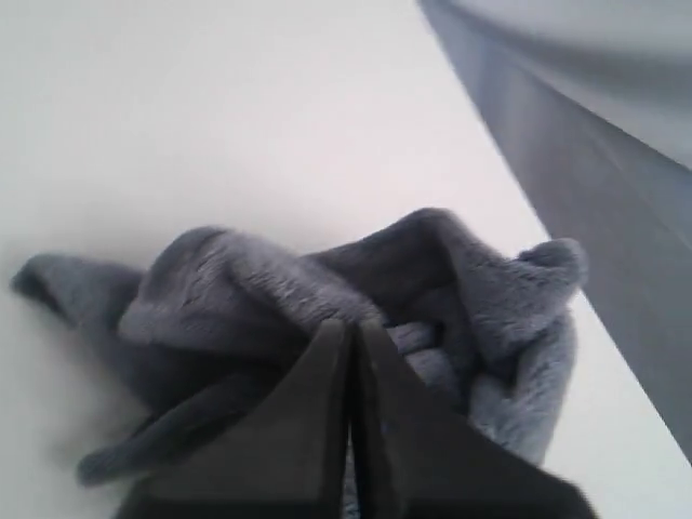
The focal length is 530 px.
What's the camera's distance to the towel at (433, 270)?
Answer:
~10.1 inches.
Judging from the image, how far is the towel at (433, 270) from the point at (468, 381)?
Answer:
~2.2 inches.
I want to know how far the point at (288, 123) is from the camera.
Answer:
~17.0 inches.
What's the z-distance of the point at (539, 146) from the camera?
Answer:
~40.5 inches.
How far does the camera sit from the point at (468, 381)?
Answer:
~8.6 inches.
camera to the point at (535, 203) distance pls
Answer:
~41.6 inches.
